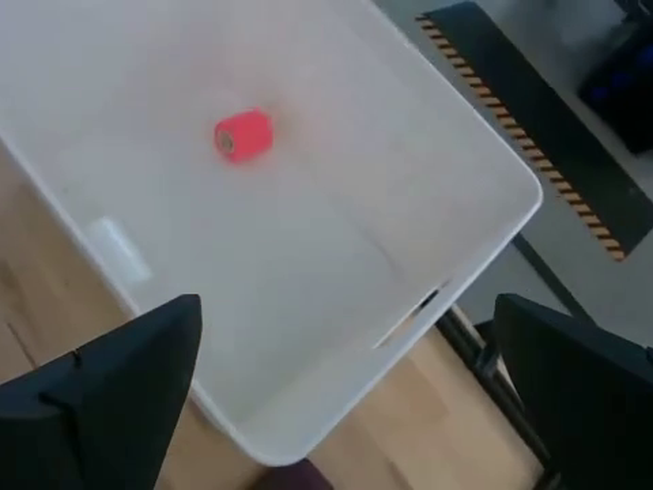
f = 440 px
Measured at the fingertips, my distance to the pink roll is 419 mm.
